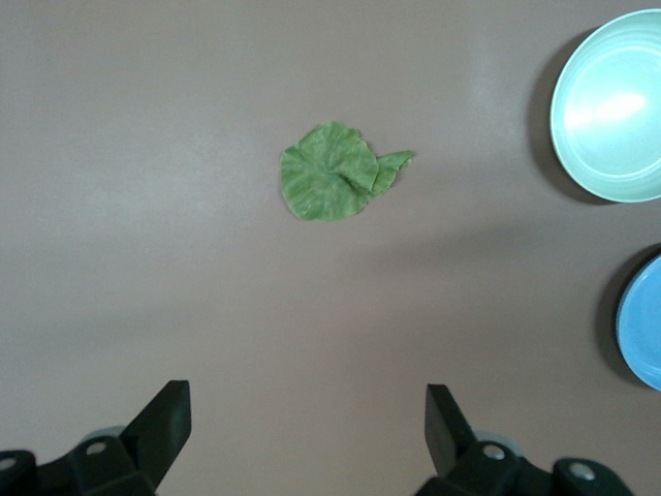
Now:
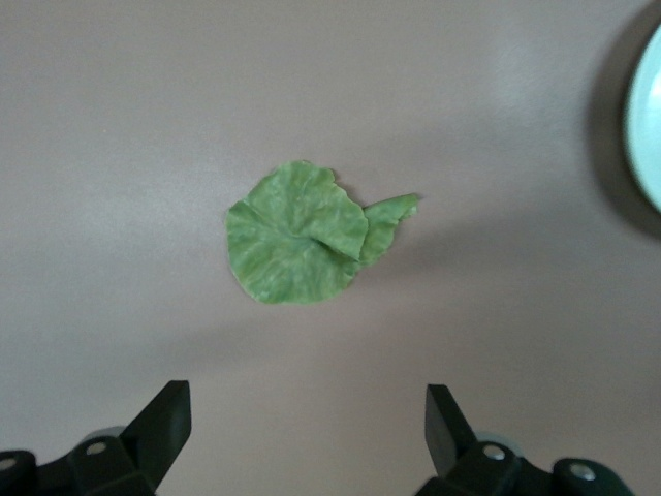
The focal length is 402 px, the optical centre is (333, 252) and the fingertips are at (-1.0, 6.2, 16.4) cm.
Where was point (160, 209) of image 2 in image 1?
[236, 147]
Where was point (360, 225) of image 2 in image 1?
[374, 168]
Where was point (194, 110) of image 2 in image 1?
[268, 80]
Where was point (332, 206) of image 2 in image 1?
[356, 153]
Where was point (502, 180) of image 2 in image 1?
[470, 147]
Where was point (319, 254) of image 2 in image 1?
[344, 186]
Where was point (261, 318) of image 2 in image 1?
[298, 233]
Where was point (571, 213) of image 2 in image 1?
[515, 173]
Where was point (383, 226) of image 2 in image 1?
[389, 170]
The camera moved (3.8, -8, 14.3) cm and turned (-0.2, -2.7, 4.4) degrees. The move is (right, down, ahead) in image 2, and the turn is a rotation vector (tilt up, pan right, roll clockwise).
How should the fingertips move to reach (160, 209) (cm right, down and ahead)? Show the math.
Match in image 1: (236, 147)
Lens distortion: small
Corrected for the turn = (236, 147) rotated by (0.2, 2.7, -4.4) degrees = (248, 154)
Parallax in x = 248 - 160 = 88 px
Pixels from centre = 248 - 333 = -85 px
Depth = (focal length * move right - pixels from centre * move ahead) / parallax = (402 * 3.8 - (-85) * 14.3) / 88 = (1527.6 - (-1215.5)) / 88 = 2743.1 / 88 = 31.2 cm
Right of the camera = (x - centre x) * depth / focal length = (160 - 333) * 31.2 / 402 = -13.4 cm
Down from the camera = (y - centre y) * depth / focal length = (209 - 252) * 31.2 / 402 = -3.3 cm
Offset = (right, down, depth) - fingertips = (-13.4, -3.3, 31.2) - (-1.0, 6.2, 16.4) = (-12.4, -9.5, 14.8) cm
Is that point where the fingertips would close? no
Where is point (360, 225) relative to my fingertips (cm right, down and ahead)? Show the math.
Match in image 1: (374, 168)
Lens distortion: small
Corrected for the turn = (374, 168) rotated by (0.2, 2.7, -4.4) degrees = (387, 162)
Parallax in y = 162 - 225 = -63 px
Pixels from centre = 162 - 252 = -90 px
Depth = (focal length * move down - pixels from centre * move ahead) / parallax = (402 * (-8) - (-90) * 14.3) / (-63) = (-3216 - (-1287)) / (-63) = -1929 / (-63) = 30.6 cm
Right of the camera = (x - centre x) * depth / focal length = (360 - 333) * 30.6 / 402 = 2.1 cm
Down from the camera = (y - centre y) * depth / focal length = (225 - 252) * 30.6 / 402 = -2.1 cm
Offset = (right, down, depth) - fingertips = (2.1, -2.1, 30.6) - (-1.0, 6.2, 16.4) = (3.1, -8.3, 14.2) cm
Is that point where the fingertips would close? no
